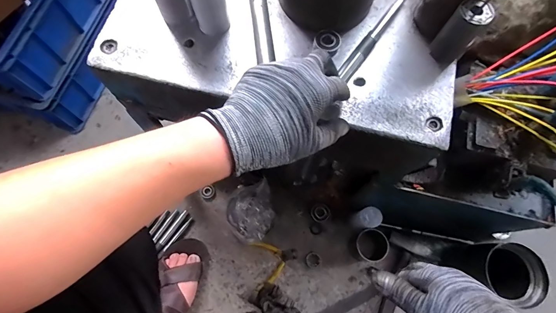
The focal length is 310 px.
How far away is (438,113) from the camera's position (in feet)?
1.265

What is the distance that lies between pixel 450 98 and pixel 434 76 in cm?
3.6

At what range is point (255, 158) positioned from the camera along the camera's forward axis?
279 mm

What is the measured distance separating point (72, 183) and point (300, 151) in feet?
0.623

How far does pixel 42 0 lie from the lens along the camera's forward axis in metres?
0.644

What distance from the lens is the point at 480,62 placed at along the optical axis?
545mm

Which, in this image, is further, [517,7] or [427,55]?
[517,7]

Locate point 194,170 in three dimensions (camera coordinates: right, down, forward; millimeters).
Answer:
(-71, 12, 264)

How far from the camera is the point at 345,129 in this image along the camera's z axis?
0.340 metres

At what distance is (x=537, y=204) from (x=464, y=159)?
0.589 feet

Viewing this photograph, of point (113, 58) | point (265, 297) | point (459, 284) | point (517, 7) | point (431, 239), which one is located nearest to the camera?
point (459, 284)

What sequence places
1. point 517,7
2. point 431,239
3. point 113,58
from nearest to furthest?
point 113,58
point 517,7
point 431,239

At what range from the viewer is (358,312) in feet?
2.328

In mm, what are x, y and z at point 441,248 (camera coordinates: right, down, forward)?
(403, 225, 762)

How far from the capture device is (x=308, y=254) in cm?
74.2

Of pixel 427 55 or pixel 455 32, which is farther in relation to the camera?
pixel 427 55

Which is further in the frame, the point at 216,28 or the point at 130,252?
the point at 216,28

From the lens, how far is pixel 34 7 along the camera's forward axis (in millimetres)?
633

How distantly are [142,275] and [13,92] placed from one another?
0.645 metres

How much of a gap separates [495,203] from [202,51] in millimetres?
545

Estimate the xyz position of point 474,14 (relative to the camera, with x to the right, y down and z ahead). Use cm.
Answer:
(21.8, -15.6, 34.4)

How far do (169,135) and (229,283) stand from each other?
0.554 m

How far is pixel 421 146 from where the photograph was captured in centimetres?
37.5
